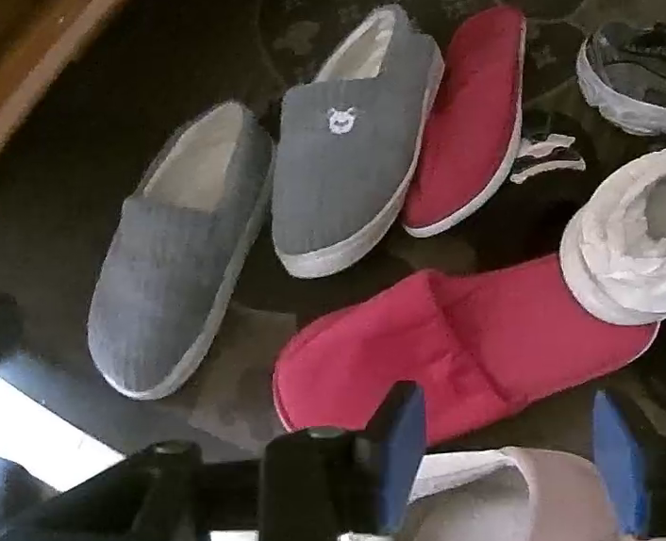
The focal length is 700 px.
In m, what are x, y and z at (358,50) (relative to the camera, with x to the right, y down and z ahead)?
(0.019, -0.199, 0.619)

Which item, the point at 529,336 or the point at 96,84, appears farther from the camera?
the point at 96,84

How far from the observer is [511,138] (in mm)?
525

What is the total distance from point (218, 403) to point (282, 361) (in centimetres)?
7.3

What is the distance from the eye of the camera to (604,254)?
1.305 ft

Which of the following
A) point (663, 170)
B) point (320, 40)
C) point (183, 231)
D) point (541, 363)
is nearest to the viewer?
point (663, 170)

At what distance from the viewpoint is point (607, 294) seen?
40.7 centimetres

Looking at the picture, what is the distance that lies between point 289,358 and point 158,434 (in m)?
0.13

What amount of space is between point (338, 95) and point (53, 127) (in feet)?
1.20

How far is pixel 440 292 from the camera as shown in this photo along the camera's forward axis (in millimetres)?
462

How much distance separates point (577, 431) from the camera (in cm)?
47.6

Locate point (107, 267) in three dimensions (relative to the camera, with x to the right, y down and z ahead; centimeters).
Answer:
(-19.0, -0.1, 56.8)

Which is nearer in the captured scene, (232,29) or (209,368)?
(209,368)

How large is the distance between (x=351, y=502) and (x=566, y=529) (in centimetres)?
33.1

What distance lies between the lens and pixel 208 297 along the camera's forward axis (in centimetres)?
55.4

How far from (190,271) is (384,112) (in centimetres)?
19.6

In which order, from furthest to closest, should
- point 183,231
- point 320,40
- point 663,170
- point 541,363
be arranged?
point 320,40
point 183,231
point 541,363
point 663,170

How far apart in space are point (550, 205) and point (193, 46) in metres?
0.46

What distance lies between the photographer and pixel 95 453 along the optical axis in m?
0.55

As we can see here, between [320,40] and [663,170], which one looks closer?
[663,170]

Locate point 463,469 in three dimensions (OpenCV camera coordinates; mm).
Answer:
(80, 129, 435)

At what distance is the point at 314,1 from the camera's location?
2.474ft

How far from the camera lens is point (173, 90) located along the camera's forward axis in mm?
722
